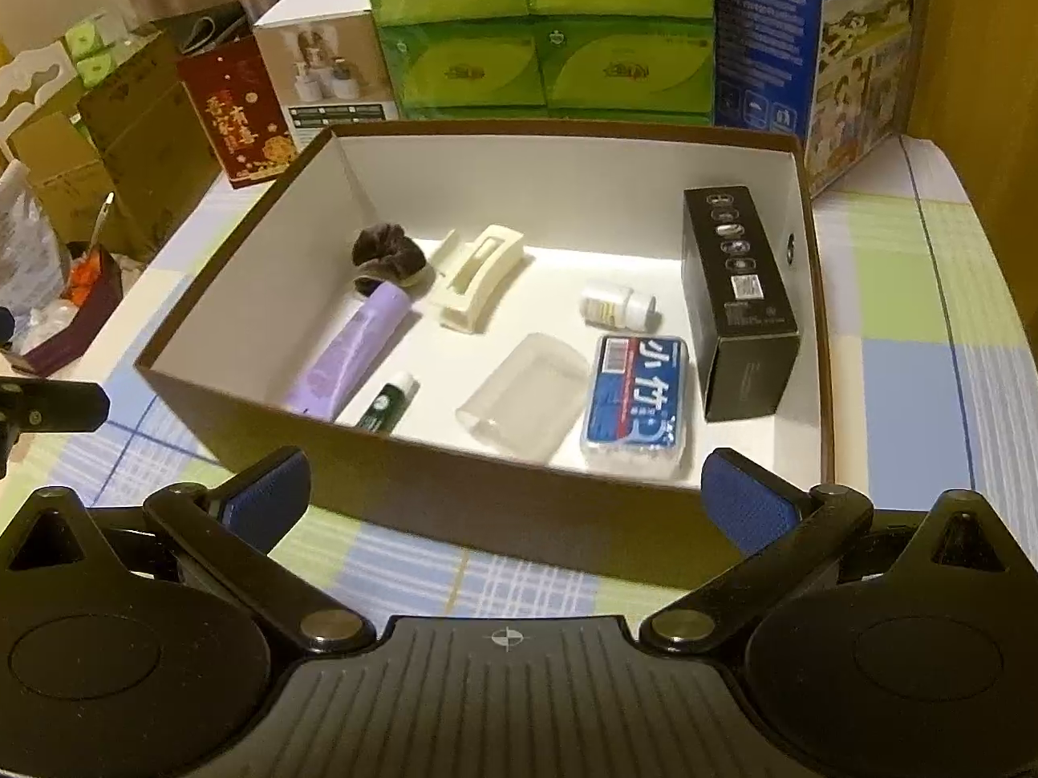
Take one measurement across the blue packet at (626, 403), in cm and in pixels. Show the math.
Physical size ≈ 5.0 cm
Endpoints: (589, 400), (682, 408)
Size in the image = √((682 − 589)² + (408 − 400)²) = 93 px
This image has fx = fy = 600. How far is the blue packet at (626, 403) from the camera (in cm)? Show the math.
Depth = focal length × physical size / size in the image = 600 × 5.0 / 93 = 32.3 cm
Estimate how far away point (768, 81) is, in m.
0.38
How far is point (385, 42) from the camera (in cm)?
43.9
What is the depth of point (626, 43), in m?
0.39
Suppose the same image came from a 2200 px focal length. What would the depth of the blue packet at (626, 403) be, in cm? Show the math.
Depth = focal length × physical size / size in the image = 2200 × 5.0 / 93 = 118.3 cm
